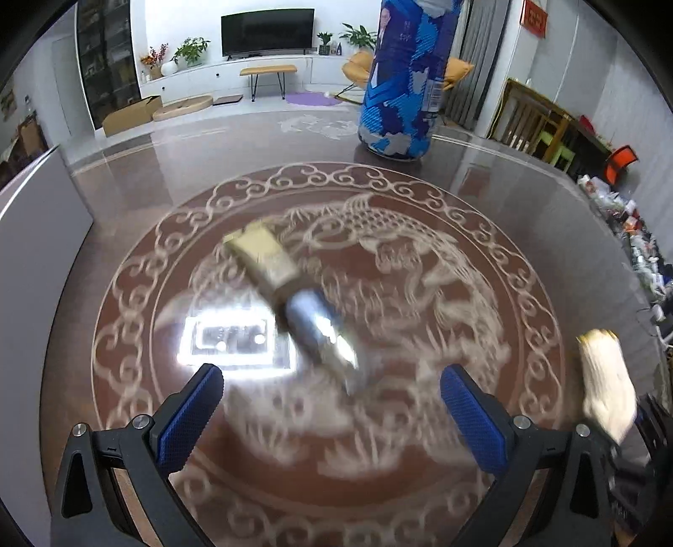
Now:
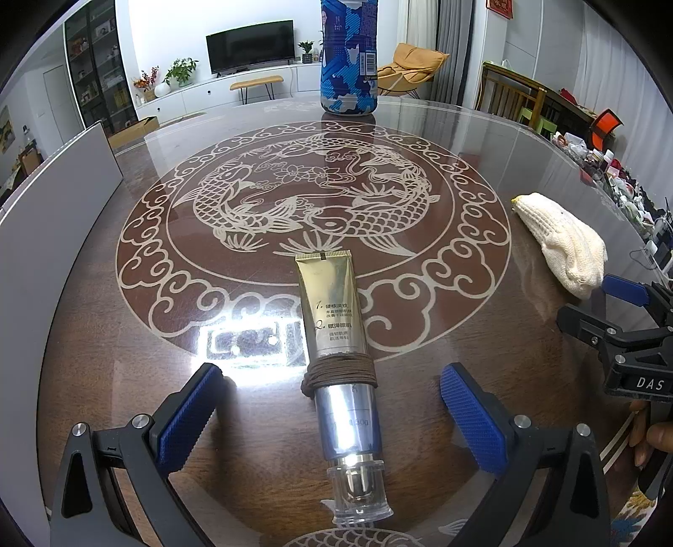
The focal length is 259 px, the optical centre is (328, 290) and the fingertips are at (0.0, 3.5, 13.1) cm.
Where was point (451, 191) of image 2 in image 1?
[518, 331]
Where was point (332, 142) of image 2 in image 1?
[380, 219]
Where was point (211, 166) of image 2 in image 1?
[207, 241]
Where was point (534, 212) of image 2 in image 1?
[595, 366]
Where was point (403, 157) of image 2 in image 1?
[470, 263]
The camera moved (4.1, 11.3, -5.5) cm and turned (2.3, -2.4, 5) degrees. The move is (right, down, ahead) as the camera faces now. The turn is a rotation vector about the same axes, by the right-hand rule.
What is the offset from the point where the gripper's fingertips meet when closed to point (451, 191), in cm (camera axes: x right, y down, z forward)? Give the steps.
Same point in image 1: (518, 331)
Lens distortion: too large to triangulate
Depth: about 20.0 cm
Right of the camera: about 10.9 cm
Down from the camera: about -8.9 cm
Offset = (right, down, depth) - fingertips = (10.9, -8.9, 20.0) - (0.0, 3.5, 13.1) = (10.9, -12.4, 6.9) cm
Between the fingers? no
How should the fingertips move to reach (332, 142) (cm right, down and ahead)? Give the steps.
Same point in image 1: (380, 219)
Lens distortion: too large to triangulate
Depth: about 25.7 cm
Right of the camera: about 0.4 cm
Down from the camera: about -16.7 cm
Offset = (right, down, depth) - fingertips = (0.4, -16.7, 25.7) - (0.0, 3.5, 13.1) = (0.4, -20.2, 12.6) cm
Between the fingers? no
